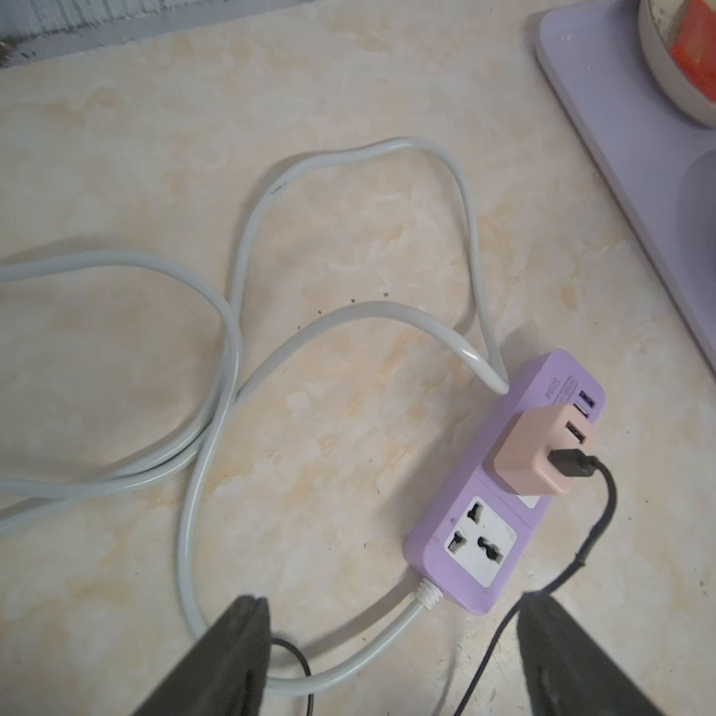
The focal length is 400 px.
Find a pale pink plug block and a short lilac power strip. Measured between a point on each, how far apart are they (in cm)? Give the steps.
Pale pink plug block: at (550, 428), depth ≈ 20.6 cm
Short lilac power strip: at (466, 543), depth ≈ 21.6 cm
Difference across the image ≈ 7.2 cm
Depth difference = 21.6 − 20.6 = 1.0 cm
Straight-line distance = √(difference across the image² + depth difference²) = √(7.2² + 1.0²) = 7.3 cm
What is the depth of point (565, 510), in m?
0.268
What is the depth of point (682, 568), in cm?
28.6
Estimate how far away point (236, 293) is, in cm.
23.2
